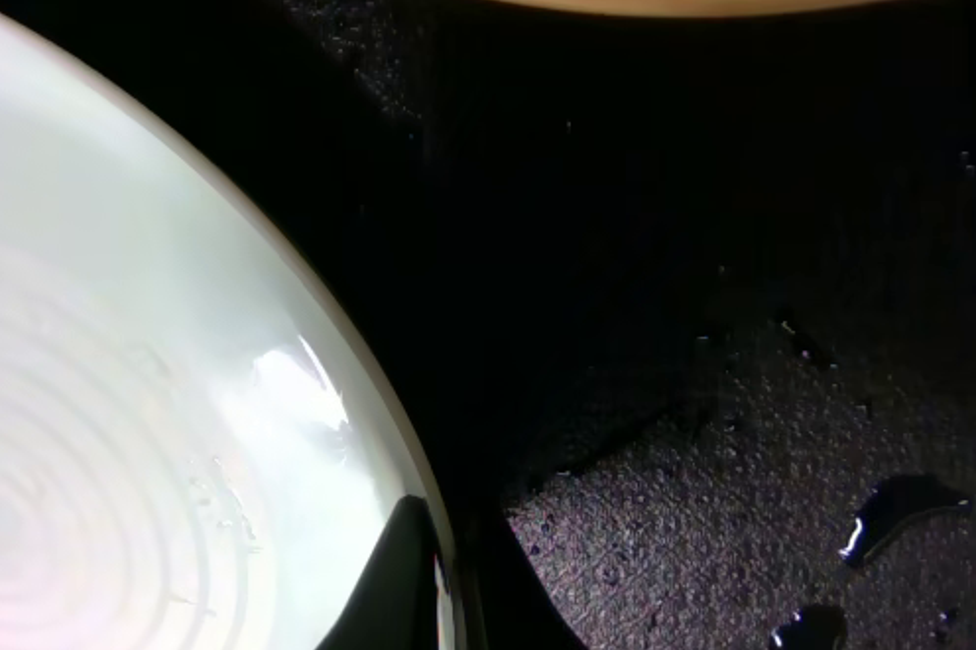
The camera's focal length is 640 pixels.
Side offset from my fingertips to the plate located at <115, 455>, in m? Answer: Just about 0.052 meters left.
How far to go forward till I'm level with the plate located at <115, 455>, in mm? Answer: It's 13 millimeters.
